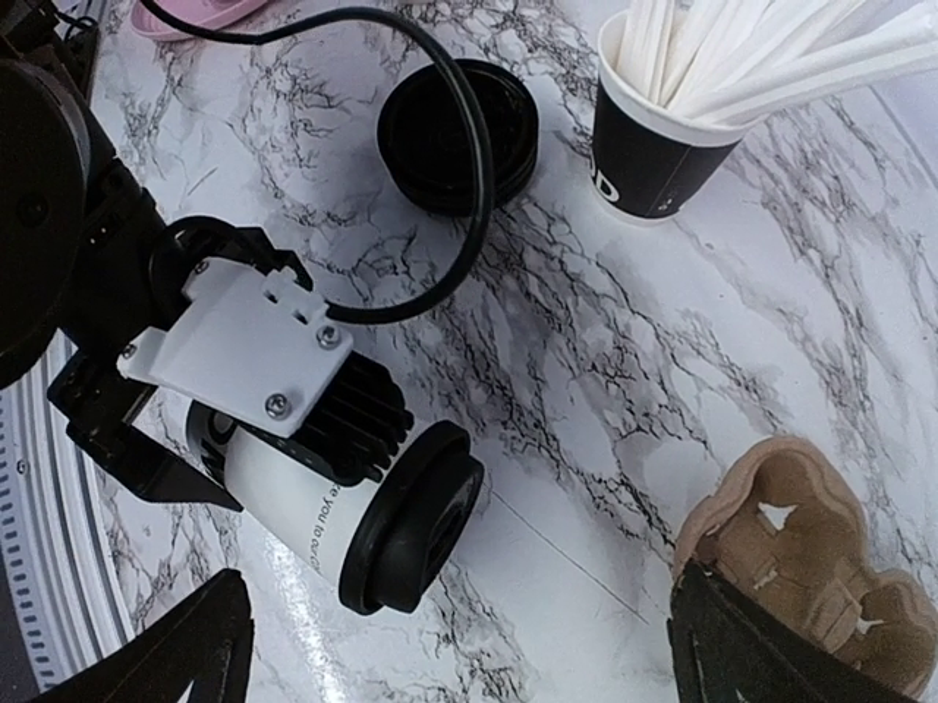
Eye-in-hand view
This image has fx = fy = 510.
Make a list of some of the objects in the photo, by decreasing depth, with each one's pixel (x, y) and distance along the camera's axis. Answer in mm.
1. black plastic lid: [422, 136], 272 mm
2. black paper cup: [648, 161], 223 mm
3. white paper straw: [633, 62], 220 mm
4. white paper straw: [685, 54], 211 mm
5. white paper straw: [648, 43], 210 mm
6. white paper straw: [661, 22], 197 mm
7. white paper straw: [737, 21], 173 mm

